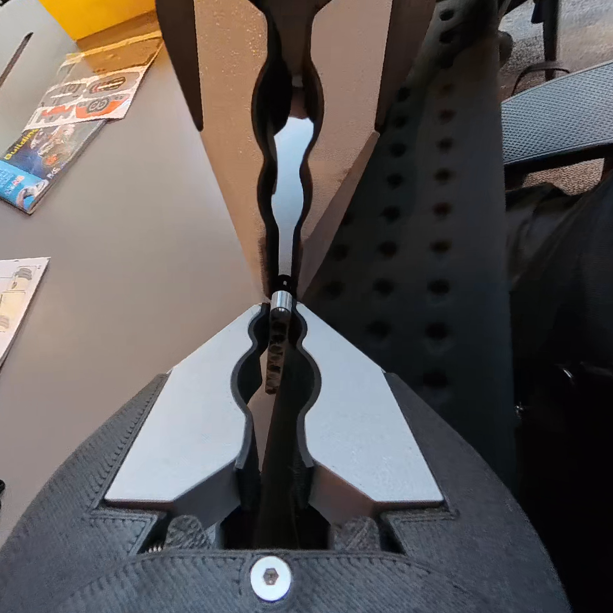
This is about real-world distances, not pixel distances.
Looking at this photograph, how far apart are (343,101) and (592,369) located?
5.55 inches

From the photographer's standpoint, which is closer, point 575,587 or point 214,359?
point 214,359

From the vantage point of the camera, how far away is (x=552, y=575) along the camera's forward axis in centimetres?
5.3

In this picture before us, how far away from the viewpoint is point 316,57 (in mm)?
123

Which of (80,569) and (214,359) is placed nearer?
(80,569)

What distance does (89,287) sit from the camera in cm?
25.5

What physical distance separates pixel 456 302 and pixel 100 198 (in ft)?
0.995

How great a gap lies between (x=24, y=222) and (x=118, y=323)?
0.626ft

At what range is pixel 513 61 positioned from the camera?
3.902 ft

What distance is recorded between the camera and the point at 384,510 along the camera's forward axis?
0.200 feet

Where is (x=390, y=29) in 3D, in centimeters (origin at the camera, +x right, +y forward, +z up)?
(2.6, 12.2, 8.8)

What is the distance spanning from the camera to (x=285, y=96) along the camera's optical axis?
15.7 cm

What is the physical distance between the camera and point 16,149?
0.384 metres

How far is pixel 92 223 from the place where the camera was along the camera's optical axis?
289 millimetres

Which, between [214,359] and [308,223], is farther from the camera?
[308,223]

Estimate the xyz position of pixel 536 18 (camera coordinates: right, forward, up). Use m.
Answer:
(0.685, 1.185, 0.855)

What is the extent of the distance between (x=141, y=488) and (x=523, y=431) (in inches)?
6.36

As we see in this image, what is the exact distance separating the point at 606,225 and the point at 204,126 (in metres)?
0.175

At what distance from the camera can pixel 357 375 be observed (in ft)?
0.312

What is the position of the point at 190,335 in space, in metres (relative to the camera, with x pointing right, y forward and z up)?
(-0.074, 0.210, -0.020)

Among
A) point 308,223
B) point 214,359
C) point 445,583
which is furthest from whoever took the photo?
point 308,223

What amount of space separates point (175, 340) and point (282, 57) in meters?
0.155

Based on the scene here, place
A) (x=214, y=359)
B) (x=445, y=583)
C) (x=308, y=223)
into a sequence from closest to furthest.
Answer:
(x=445, y=583) → (x=214, y=359) → (x=308, y=223)
